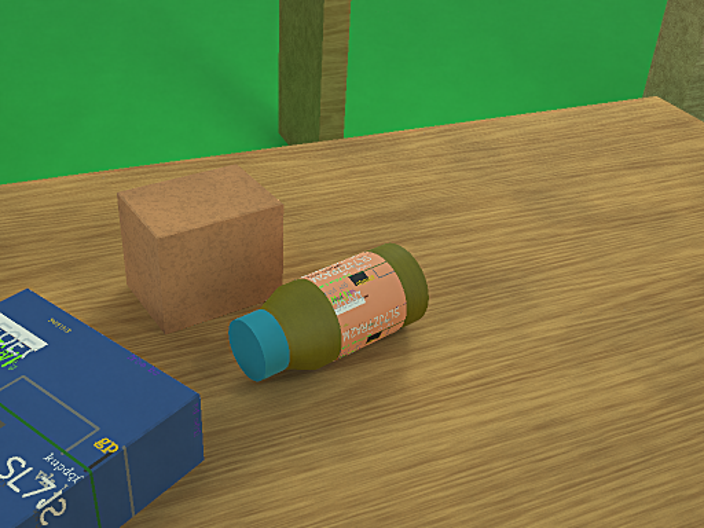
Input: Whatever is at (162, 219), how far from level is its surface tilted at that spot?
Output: Approx. 0 deg.
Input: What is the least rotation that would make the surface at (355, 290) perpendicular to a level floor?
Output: Approx. 58 deg.
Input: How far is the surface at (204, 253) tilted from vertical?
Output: Approx. 0 deg.
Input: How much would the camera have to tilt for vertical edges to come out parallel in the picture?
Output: Approx. 33 deg.
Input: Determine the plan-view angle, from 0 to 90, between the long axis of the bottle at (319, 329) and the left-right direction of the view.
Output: Approx. 40 deg.
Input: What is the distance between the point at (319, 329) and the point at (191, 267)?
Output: Approx. 7.5 cm.
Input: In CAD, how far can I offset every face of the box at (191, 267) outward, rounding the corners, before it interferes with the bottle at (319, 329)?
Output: Approx. 2.7 cm.
